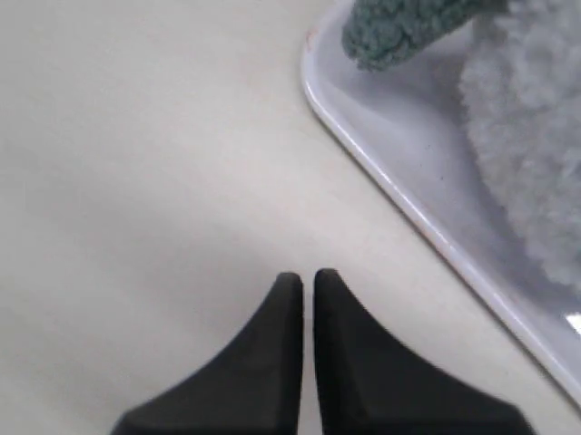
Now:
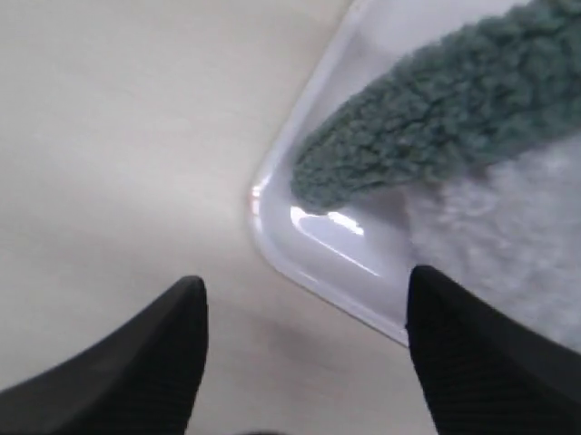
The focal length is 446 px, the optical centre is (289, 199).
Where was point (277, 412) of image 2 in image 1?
hidden
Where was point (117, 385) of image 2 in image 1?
on the gripper
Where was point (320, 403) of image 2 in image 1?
hidden
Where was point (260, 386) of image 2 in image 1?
hidden
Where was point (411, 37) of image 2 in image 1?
out of view
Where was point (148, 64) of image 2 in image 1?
out of view
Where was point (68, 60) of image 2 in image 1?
out of view
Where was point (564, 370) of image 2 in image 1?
on the gripper
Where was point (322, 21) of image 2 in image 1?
out of view
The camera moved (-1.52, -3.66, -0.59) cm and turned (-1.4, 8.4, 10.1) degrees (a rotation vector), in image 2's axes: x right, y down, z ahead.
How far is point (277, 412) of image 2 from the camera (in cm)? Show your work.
In image 1: hidden, so can't triangulate
Depth by eye ≈ 19.3 cm
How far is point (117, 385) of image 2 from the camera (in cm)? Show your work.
In image 1: it moves with the camera, so can't triangulate
Depth by eye ≈ 6.6 cm
